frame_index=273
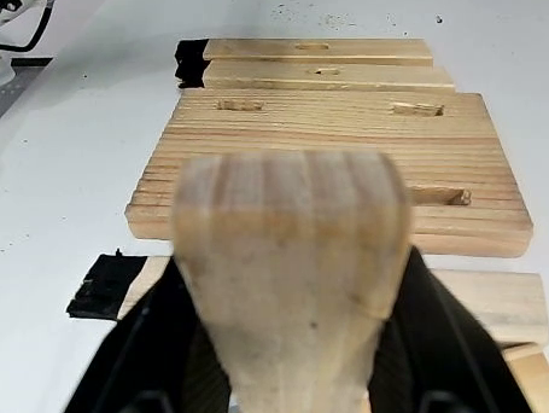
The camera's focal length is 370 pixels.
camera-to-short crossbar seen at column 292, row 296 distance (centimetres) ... 6.0
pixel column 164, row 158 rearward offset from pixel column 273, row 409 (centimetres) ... 17.1
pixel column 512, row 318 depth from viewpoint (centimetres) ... 16.7
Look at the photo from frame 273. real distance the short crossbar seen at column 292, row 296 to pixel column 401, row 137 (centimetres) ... 21.3
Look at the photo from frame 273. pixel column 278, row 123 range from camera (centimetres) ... 26.2
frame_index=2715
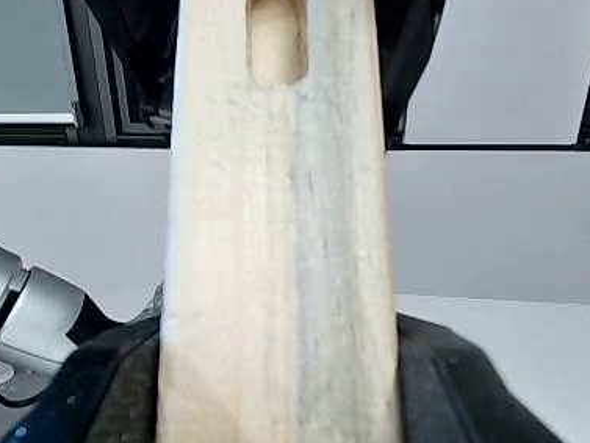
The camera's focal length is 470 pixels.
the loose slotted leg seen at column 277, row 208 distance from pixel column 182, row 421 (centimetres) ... 4.0
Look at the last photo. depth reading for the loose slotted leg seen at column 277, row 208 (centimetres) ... 8.6
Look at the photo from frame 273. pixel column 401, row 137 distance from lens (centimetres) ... 24.5
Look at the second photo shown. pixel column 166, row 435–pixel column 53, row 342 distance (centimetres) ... 31.5
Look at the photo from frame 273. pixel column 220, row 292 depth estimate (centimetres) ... 6.1
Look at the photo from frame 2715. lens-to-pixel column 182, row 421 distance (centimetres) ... 7.2
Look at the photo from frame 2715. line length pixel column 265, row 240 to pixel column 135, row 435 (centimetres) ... 3.8
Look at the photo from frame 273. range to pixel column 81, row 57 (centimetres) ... 39.6
